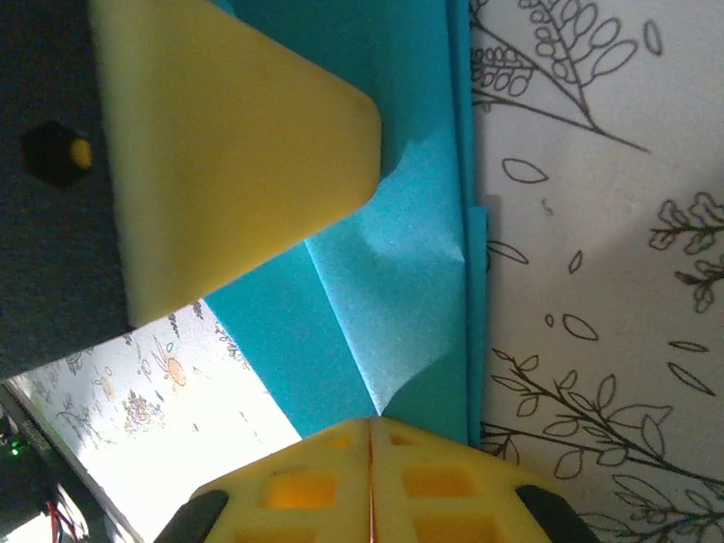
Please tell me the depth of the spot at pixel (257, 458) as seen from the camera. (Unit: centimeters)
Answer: about 13.4 cm
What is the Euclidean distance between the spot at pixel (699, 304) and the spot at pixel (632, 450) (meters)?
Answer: about 0.024 m
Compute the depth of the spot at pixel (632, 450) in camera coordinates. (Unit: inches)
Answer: about 2.5 in
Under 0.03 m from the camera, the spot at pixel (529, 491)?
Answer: no
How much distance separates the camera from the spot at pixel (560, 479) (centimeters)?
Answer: about 7.2 cm
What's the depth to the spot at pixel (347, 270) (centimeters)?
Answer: about 8.2 cm
